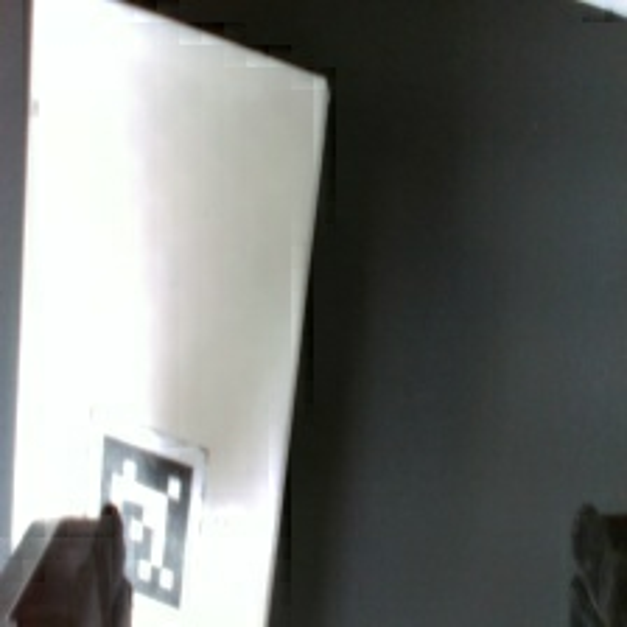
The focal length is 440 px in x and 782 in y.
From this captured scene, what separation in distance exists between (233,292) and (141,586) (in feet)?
0.160

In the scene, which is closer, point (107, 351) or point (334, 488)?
point (107, 351)

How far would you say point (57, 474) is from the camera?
0.355 ft

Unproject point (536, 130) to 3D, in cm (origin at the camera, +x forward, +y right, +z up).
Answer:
(11.5, 5.7, 2.6)

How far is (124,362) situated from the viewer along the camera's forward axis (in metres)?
0.104

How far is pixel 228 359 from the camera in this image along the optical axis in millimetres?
103

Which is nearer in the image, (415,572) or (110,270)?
(110,270)

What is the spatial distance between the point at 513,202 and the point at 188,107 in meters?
0.083

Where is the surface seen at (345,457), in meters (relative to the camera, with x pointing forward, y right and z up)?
(0.128, 0.008, -0.024)

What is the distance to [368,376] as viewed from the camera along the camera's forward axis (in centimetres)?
12.5

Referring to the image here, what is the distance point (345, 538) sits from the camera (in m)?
0.131

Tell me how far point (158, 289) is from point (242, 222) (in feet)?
0.071

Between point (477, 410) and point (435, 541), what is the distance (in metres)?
0.025

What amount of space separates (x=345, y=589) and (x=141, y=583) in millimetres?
57

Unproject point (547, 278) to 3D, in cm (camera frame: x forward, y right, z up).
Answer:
(12.0, 6.2, 0.5)

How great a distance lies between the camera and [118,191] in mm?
100

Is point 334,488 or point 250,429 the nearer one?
point 250,429

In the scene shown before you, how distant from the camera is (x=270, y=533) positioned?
4.23 inches

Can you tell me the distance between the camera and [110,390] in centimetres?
10.5

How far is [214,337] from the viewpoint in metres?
0.102

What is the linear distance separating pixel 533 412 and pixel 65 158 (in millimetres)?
124
